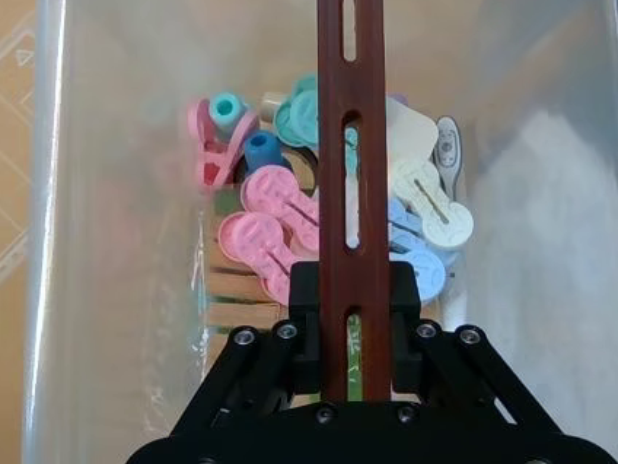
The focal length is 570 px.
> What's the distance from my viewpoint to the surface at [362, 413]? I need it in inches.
4.9 inches.
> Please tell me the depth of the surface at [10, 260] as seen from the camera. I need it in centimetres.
47.2 centimetres.
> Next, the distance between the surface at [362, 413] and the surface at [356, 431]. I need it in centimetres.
0.5 centimetres.
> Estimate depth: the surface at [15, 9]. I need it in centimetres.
48.8 centimetres.
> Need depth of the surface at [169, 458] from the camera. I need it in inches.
4.5 inches.
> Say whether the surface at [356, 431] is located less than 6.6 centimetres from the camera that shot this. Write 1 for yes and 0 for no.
0
